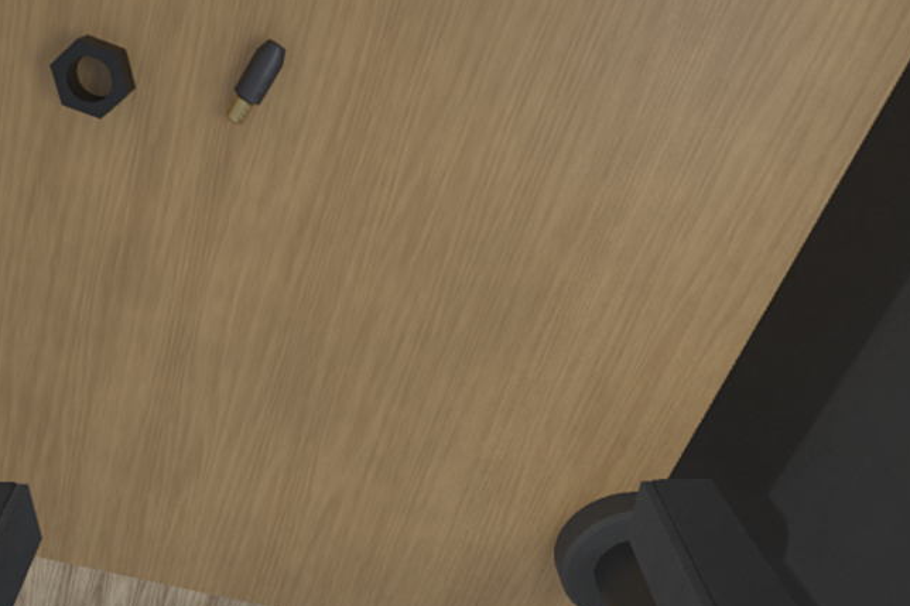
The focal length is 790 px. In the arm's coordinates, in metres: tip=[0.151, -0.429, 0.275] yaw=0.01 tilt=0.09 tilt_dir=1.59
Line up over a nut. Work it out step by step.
Nut: pixel (72, 85)
Going straight down, the gripper lands at: (335, 119)
Error right in the picture ≈ -0.124 m
Error up in the picture ≈ 0.018 m
Picture right, in the arm's axes = (cos(yaw), sin(yaw)) = (cos(0.01), sin(0.01)) = (1.000, 0.010)
Picture up, in the arm's axes = (-sin(yaw), cos(yaw)) = (-0.010, 1.000)
Move = error right × picture right + error up × picture up = -0.124 × (1.000, 0.010) + 0.018 × (-0.010, 1.000) = (-0.124, 0.017) m
Goal = tip + move = (0.151, -0.429) + (-0.124, 0.017) = (0.027, -0.412) m
Length of the move = √((-0.124)² + 0.017²) = 0.125 m
Lined up before the move (within 0.02 m)? 0.125 ≥ 0.02, so no
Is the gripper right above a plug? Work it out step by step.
Plug: pixel (256, 81)
Going straight down, the gripper lands at: (335, 119)
Error right in the picture ≈ -0.037 m
Error up in the picture ≈ 0.020 m
Picture right, in the arm's axes = (cos(yaw), sin(yaw)) = (cos(0.01), sin(0.01)) = (1.000, 0.010)
Picture up, in the arm's axes = (-sin(yaw), cos(yaw)) = (-0.010, 1.000)
Move = error right × picture right + error up × picture up = -0.037 × (1.000, 0.010) + 0.020 × (-0.010, 1.000) = (-0.037, 0.020) m
Goal = tip + move = (0.151, -0.429) + (-0.037, 0.020) = (0.114, -0.409) m
Length of the move = √((-0.037)² + 0.020²) = 0.042 m
Lined up (within 0.02 m)? 0.042 ≥ 0.02, so no
